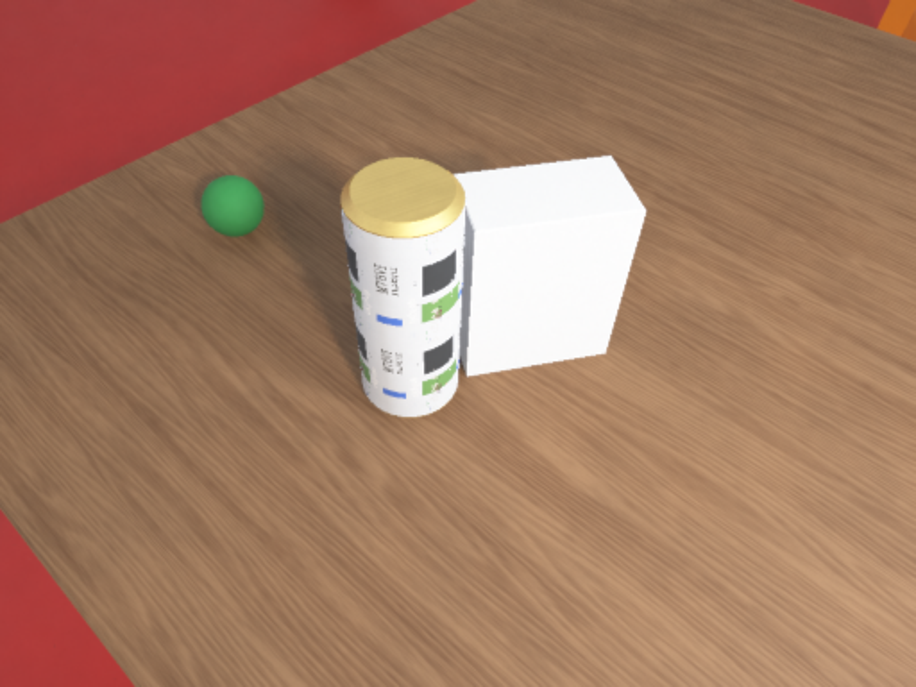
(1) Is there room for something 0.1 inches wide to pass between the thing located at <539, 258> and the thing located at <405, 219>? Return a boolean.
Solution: True
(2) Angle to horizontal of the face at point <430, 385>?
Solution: Roughly 90 deg.
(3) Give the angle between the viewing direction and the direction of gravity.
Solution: Roughly 41 deg.
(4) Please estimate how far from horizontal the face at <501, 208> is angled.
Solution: Roughly 0 deg.
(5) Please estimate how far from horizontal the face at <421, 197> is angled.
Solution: Roughly 0 deg.
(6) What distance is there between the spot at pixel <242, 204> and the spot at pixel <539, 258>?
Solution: Roughly 8.3 inches.
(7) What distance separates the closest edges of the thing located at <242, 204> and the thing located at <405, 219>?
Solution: Roughly 5.2 inches.
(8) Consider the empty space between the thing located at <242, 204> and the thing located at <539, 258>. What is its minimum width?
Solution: Roughly 5.7 inches.
